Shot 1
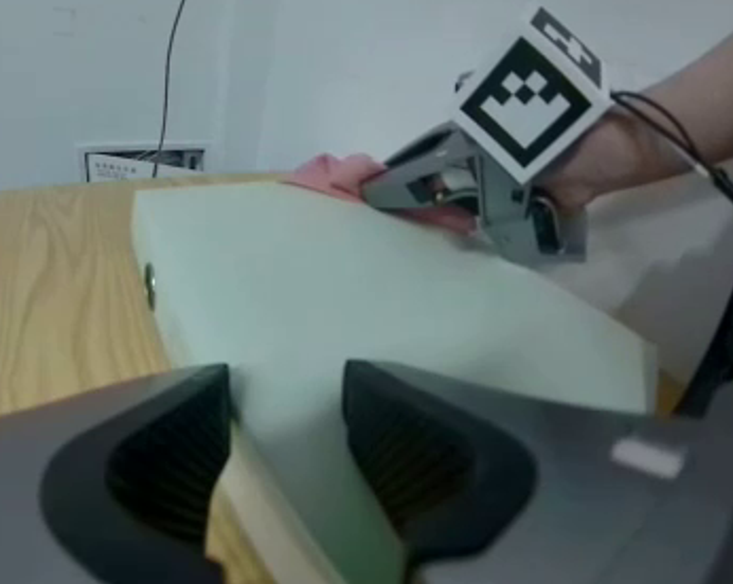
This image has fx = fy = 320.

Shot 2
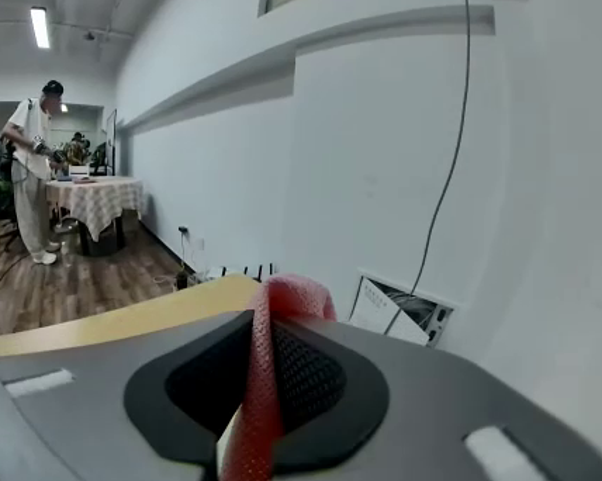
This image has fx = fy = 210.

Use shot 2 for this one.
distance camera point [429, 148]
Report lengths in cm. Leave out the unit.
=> 49.4
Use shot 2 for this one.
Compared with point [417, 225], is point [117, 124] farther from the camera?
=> yes
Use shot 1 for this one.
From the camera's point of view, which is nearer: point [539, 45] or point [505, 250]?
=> point [539, 45]
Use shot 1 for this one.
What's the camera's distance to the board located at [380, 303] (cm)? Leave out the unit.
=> 15.0
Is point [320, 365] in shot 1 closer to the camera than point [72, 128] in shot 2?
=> yes
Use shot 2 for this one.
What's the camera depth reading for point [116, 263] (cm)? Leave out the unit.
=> 155.3
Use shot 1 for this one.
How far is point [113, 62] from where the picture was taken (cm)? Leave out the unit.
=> 38.7
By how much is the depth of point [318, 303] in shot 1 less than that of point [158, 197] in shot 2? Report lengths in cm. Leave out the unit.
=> 170.1
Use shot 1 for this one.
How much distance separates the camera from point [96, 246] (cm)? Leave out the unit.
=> 20.9
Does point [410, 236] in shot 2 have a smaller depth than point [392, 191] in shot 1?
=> no
